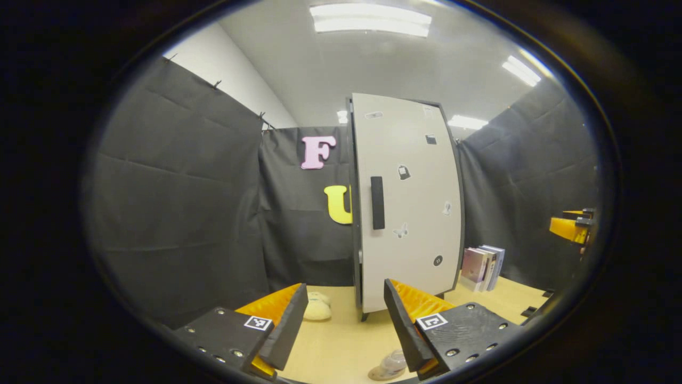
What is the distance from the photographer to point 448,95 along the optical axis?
2.088 metres

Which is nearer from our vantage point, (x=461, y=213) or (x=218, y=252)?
(x=461, y=213)

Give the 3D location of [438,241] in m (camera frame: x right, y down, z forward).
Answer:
(0.322, 0.180, 0.473)

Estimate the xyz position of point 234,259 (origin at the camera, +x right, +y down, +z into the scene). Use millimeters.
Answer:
(-646, 461, 834)

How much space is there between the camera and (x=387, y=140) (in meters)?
0.478

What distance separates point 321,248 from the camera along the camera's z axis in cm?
111.6

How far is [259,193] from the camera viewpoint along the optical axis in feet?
4.019

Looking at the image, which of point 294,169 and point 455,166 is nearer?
point 455,166

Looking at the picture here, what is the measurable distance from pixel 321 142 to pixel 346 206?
27.96 inches

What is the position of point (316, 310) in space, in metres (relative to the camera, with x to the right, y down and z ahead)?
(-0.095, 0.548, 0.545)

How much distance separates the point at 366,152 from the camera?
46.6cm

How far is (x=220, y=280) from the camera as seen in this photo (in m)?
0.669

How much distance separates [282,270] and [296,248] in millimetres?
235

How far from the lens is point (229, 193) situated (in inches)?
36.91

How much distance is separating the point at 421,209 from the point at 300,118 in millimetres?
3553

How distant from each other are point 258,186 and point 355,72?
91.68 inches

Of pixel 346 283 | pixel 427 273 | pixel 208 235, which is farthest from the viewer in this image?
pixel 346 283

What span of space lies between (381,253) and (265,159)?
1.241m

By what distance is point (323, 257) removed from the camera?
43.19 inches

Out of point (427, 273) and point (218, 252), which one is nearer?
point (427, 273)

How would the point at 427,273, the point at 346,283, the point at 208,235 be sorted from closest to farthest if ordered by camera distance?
the point at 427,273 < the point at 208,235 < the point at 346,283

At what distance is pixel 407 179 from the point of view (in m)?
0.473

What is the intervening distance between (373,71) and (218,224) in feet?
9.280
